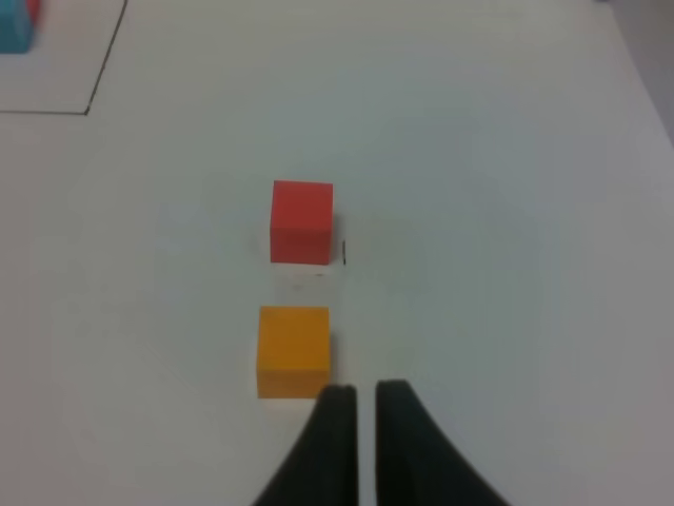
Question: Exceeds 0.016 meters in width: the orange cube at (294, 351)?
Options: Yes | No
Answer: Yes

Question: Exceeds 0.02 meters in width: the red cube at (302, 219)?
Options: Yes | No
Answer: Yes

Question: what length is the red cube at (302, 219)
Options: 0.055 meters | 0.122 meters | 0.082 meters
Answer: 0.055 meters

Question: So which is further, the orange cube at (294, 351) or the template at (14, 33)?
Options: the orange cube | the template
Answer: the template

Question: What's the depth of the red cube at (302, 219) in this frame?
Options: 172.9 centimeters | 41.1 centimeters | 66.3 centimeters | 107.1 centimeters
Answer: 41.1 centimeters

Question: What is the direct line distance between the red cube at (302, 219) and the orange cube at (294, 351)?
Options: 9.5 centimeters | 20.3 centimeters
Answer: 9.5 centimeters

